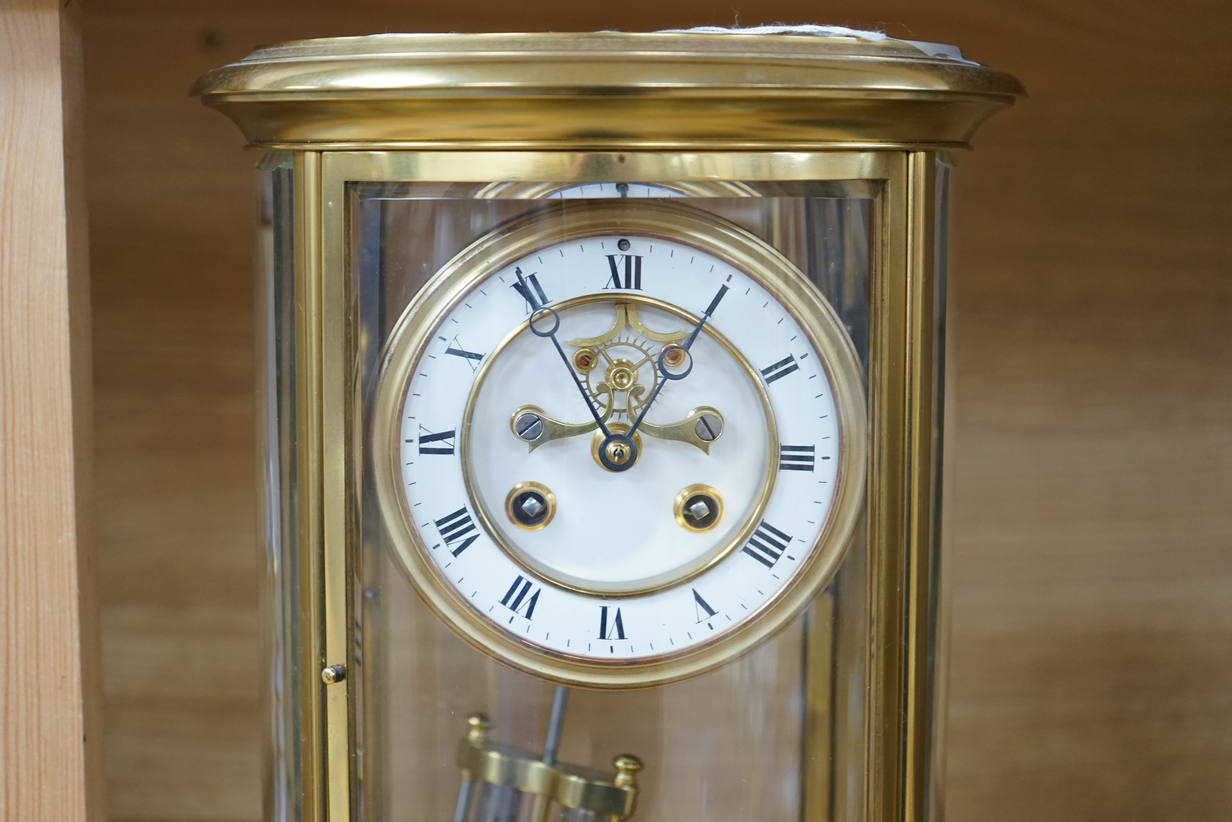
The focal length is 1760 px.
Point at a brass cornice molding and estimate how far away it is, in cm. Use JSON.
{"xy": [604, 95], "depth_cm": 40.8}
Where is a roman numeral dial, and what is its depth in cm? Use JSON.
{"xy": [575, 402], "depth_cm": 43.2}
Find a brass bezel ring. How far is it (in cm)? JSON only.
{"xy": [667, 229], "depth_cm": 43.0}
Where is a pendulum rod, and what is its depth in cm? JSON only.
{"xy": [554, 724], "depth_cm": 43.8}
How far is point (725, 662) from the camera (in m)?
0.439
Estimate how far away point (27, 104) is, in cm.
45.0
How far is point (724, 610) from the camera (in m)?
0.438
